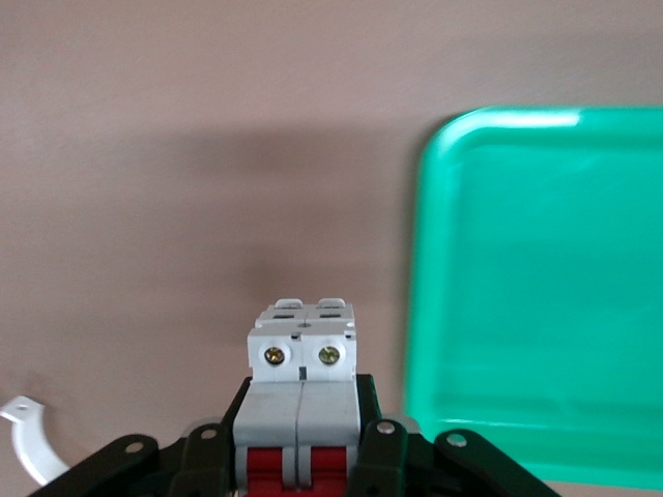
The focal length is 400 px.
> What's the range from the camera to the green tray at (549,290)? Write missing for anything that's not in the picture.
The estimated depth of the green tray at (549,290) from the camera is 0.283 m.
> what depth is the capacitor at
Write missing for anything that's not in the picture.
missing
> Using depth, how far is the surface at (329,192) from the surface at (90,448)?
The estimated distance from the surface at (90,448) to the surface at (329,192) is 0.331 m.
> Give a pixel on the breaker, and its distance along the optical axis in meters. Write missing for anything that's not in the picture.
(305,363), 0.136 m
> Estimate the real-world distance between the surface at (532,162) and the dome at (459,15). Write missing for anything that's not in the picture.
missing
